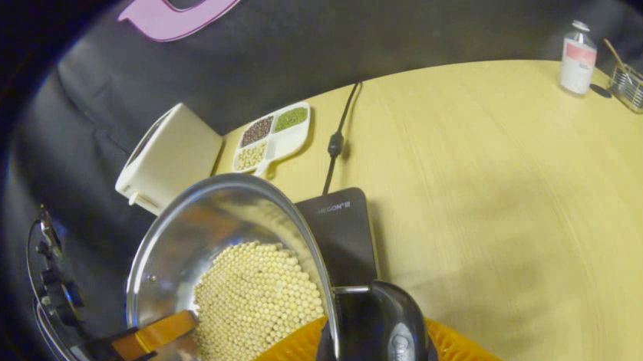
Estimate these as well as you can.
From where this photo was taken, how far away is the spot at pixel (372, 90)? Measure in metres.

0.445 metres.

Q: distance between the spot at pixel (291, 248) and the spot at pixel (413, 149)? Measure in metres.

0.214 metres.

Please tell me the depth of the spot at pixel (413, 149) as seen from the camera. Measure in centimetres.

30.9 centimetres.

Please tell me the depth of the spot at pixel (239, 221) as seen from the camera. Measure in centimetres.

22.9 centimetres.

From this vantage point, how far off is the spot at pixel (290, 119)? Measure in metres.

0.447 metres.

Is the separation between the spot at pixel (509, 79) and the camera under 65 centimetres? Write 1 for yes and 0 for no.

1

